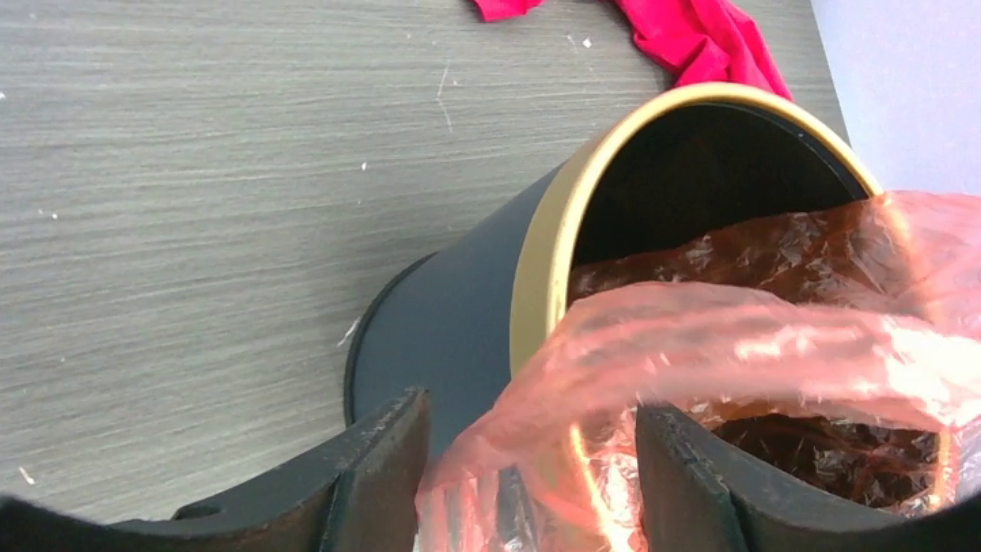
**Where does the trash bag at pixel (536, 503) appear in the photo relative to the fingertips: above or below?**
below

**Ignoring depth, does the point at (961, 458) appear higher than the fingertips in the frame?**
no

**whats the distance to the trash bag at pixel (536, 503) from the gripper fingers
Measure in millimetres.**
42 millimetres

